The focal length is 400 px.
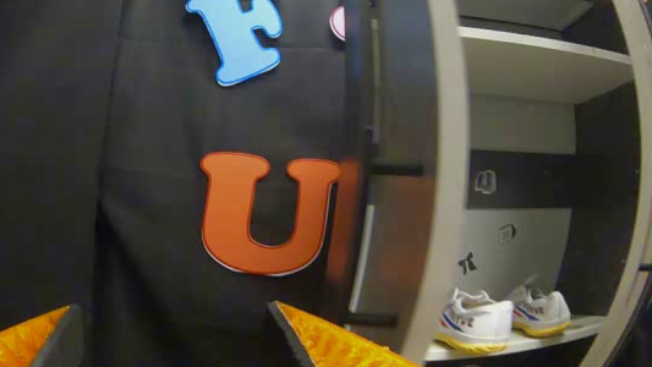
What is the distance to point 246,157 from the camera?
0.879m

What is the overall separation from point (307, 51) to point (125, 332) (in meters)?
0.929

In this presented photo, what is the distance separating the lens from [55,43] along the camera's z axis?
0.608m

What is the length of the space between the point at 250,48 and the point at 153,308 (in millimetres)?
774

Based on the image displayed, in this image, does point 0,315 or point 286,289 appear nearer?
point 0,315

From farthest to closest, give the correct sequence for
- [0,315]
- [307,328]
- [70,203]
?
[70,203] > [0,315] > [307,328]

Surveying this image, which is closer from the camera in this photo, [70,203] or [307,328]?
[307,328]

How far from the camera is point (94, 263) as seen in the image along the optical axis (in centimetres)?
84.0

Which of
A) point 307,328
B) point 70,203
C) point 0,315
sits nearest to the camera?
point 307,328

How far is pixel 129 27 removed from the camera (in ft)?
2.775

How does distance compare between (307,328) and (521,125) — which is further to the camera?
(521,125)

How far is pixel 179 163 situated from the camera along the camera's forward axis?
864 millimetres

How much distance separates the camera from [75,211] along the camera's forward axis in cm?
74.1

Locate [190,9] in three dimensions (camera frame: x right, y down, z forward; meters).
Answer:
(-0.327, -0.515, 0.876)

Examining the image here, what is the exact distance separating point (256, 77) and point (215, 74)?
100 millimetres

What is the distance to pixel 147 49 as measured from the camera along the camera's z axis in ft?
2.804

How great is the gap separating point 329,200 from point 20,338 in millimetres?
800

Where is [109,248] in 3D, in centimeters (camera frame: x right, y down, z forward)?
(-51.4, 19.8, 84.1)

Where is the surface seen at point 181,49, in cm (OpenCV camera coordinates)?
(-34.5, -38.0, 86.9)

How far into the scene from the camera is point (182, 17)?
870mm

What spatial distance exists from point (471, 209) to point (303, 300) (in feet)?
1.402

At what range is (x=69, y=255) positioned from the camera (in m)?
0.728

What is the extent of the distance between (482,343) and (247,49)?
85.1cm
